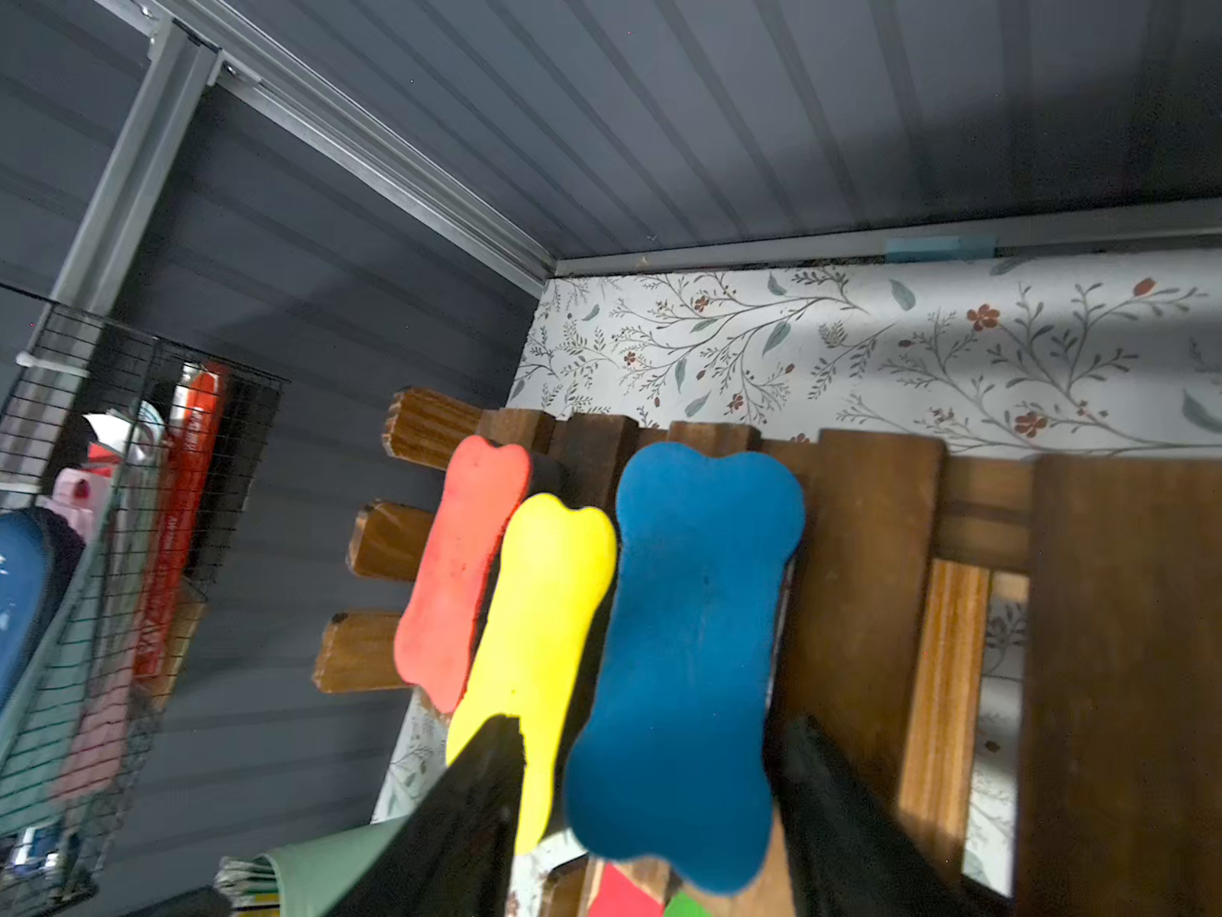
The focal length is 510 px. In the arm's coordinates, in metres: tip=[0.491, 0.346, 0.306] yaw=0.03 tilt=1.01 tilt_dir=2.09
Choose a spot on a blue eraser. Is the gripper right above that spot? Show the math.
Blue eraser: pixel (689, 636)
Going straight down, the gripper lands at: (657, 743)
Error right in the image ≈ 0.008 m
Error up in the image ≈ 0.018 m
Image right, in the arm's axes = (cos(yaw), sin(yaw)) = (cos(0.03), sin(0.03)) = (1.000, 0.030)
Image up, in the arm's axes = (-sin(yaw), cos(yaw)) = (-0.030, 1.000)
Move = error right * image right + error up * image up = 0.008 * (1.000, 0.030) + 0.018 * (-0.030, 1.000) = (0.007, 0.018) m
Target = tip + move = (0.491, 0.346) + (0.007, 0.018) = (0.498, 0.364) m
Distance to move = sqrt(0.007^2 + 0.018^2) = 0.019 m
Lined up (within 0.02 m)? 0.019 < 0.02, so yes
